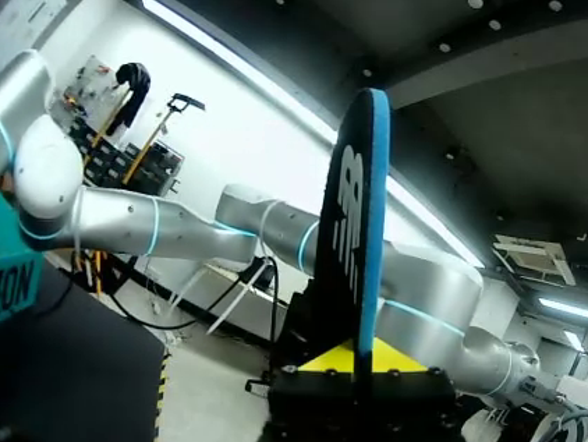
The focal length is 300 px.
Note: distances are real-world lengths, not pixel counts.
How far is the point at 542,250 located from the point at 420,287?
11.932 ft

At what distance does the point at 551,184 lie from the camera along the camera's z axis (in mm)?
2379

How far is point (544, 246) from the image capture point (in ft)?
8.365

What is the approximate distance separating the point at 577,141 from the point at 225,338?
4132 millimetres

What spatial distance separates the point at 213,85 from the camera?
2.919 m

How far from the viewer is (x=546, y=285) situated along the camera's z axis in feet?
10.818

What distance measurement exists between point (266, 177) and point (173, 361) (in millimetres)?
2030

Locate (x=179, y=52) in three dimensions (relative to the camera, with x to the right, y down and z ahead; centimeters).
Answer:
(-140.9, -187.7, 276.4)

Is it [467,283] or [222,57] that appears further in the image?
[222,57]

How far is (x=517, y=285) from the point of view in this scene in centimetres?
375.7

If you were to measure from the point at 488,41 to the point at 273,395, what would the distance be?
2230mm

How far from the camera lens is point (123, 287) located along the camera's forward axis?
256.7 centimetres

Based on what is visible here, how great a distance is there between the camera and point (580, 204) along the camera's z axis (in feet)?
7.118

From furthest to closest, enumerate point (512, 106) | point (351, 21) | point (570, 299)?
point (570, 299)
point (351, 21)
point (512, 106)

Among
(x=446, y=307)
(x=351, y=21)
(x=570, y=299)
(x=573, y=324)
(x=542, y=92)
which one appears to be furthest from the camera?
(x=573, y=324)

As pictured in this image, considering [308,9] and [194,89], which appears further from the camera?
[194,89]

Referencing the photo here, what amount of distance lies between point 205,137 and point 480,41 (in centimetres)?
265.0

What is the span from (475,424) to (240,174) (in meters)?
5.335

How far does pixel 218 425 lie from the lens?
150.2cm

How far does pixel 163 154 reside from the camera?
2564mm

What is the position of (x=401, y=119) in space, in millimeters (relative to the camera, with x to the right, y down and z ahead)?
(1223, -1224, 3156)

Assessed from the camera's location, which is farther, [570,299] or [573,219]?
[570,299]

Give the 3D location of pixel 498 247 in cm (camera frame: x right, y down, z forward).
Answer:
(270.3, 33.7, 323.4)
